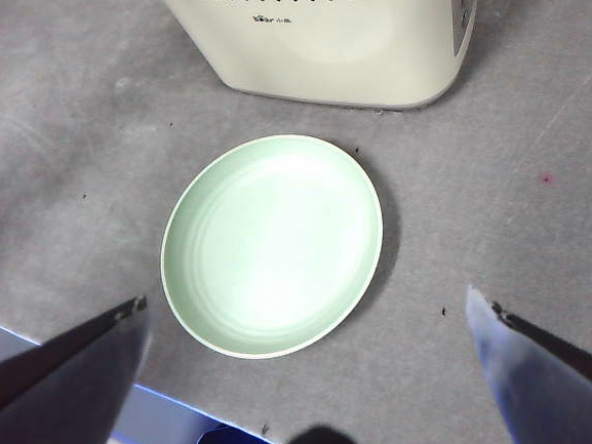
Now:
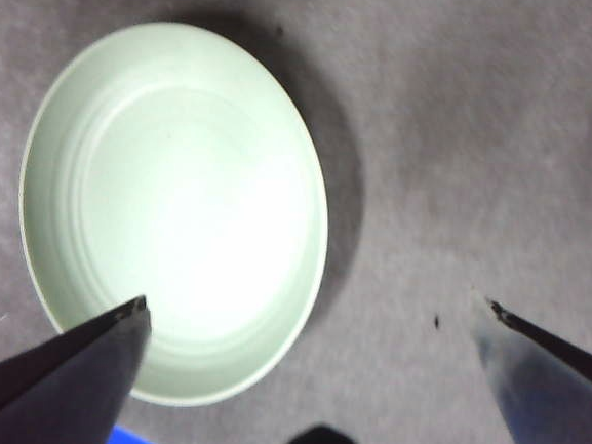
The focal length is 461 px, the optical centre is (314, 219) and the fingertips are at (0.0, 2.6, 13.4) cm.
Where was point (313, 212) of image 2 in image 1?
[369, 240]
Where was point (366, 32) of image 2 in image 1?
[407, 154]
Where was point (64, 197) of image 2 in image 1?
[191, 237]
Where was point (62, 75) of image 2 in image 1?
[213, 161]
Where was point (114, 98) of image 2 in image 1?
[247, 175]
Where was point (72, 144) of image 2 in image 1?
[208, 202]
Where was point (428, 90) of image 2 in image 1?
[441, 183]
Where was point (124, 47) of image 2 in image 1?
[263, 146]
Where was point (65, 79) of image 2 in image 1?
[215, 163]
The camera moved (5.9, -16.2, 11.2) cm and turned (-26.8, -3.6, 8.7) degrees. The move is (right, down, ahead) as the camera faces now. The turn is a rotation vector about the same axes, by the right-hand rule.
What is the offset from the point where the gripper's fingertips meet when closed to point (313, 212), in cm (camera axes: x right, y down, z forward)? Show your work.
Match in image 1: (369, 240)
Lens distortion: small
Without the rotation = (369, 240) rotated by (26.8, 3.6, -8.7) degrees = (391, -1)
Parallax in y = -1 - 212 = -213 px
Pixels from centre = -1 - 219 = -220 px
Depth = (focal length * move down - pixels from centre * move ahead) / parallax = (461 * (-16.2) - (-220) * 11.2) / (-213) = (-7468.2 - (-2464)) / (-213) = -5004.2 / (-213) = 23.5 cm
Right of the camera = (x - centre x) * depth / focal length = (313 - 314) * 23.5 / 461 = -0.1 cm
Down from the camera = (y - centre y) * depth / focal length = (212 - 219) * 23.5 / 461 = -0.4 cm
From the fingertips = (right, down, depth) - fingertips = (-0.1, -0.4, 23.5) - (0.0, 2.6, 13.4) = (-0.1, -3.0, 10.1) cm
Would the fingertips close on that exact spot? no
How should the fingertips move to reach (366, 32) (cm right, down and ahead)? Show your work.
Match in image 1: (407, 154)
Lens distortion: small
Without the rotation = (407, 154) rotated by (26.8, 3.6, -8.7) degrees = (429, -125)
Parallax in y = -125 - 32 = -157 px
Pixels from centre = -125 - 219 = -344 px
Depth = (focal length * move down - pixels from centre * move ahead) / parallax = (461 * (-16.2) - (-344) * 11.2) / (-157) = (-7468.2 - (-3852.8)) / (-157) = -3615.4 / (-157) = 23.0 cm
Right of the camera = (x - centre x) * depth / focal length = (366 - 314) * 23.0 / 461 = 2.6 cm
Down from the camera = (y - centre y) * depth / focal length = (32 - 219) * 23.0 / 461 = -9.3 cm
From the fingertips = (right, down, depth) - fingertips = (2.6, -9.3, 23.0) - (0.0, 2.6, 13.4) = (2.6, -11.9, 9.6) cm
Would the fingertips close on that exact spot? no
